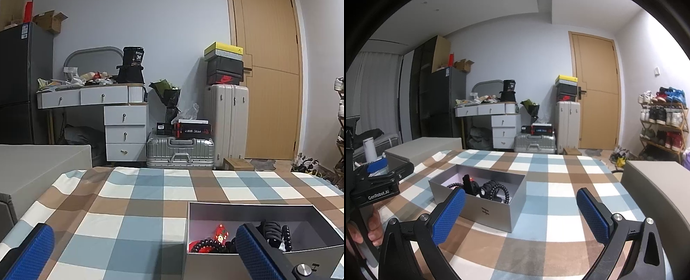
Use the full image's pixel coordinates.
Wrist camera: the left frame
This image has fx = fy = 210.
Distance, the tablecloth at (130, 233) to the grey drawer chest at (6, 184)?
0.25 m.
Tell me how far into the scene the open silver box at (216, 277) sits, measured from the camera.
0.16 m.
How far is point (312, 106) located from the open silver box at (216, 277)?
2.50 m.
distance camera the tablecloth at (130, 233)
0.27 m.
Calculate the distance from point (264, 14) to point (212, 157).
1.78 m.
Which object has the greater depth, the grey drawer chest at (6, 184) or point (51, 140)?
Point (51, 140).
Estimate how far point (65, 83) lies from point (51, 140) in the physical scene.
0.57 m.
